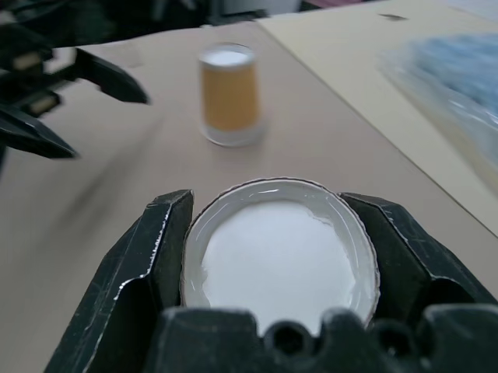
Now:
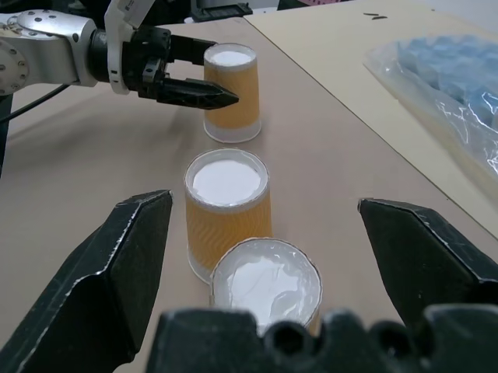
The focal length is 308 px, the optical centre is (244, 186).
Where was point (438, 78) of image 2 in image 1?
[454, 78]
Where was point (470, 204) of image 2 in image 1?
[485, 213]
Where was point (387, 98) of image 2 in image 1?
[399, 100]
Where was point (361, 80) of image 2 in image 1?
[372, 82]
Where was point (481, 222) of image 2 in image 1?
out of view
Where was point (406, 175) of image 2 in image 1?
[414, 180]
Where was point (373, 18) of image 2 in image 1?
[389, 19]
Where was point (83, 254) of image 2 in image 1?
on the gripper
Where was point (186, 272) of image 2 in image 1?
hidden
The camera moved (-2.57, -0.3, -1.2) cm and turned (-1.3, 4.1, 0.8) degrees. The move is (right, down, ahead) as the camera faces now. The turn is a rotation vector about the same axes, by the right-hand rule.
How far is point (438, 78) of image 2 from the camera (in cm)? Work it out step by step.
Same point in image 1: (454, 78)
Lens distortion: small
Corrected for the turn = (454, 78) rotated by (1.3, -4.1, -0.8) degrees = (423, 72)
Parallax in x = 423 − 438 = -15 px
Pixels from centre = 423 − 244 = 179 px
Depth = (focal length × move right − pixels from centre × move ahead) ÷ parallax = (308 × (-2.57) − 179 × (-1.2)) ÷ (-15) = (-791.56 − (-214.8)) ÷ (-15) = -576.76 ÷ (-15) = 38.5 cm
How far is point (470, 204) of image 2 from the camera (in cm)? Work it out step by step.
Same point in image 1: (485, 213)
Lens distortion: small
Corrected for the turn = (485, 213) rotated by (1.3, -4.1, -0.8) degrees = (451, 202)
Parallax in x = 451 − 470 = -19 px
Pixels from centre = 451 − 244 = 207 px
Depth = (focal length × move right − pixels from centre × move ahead) ÷ parallax = (308 × (-2.57) − 207 × (-1.2)) ÷ (-19) = (-791.56 − (-248.4)) ÷ (-19) = -543.16 ÷ (-19) = 28.6 cm
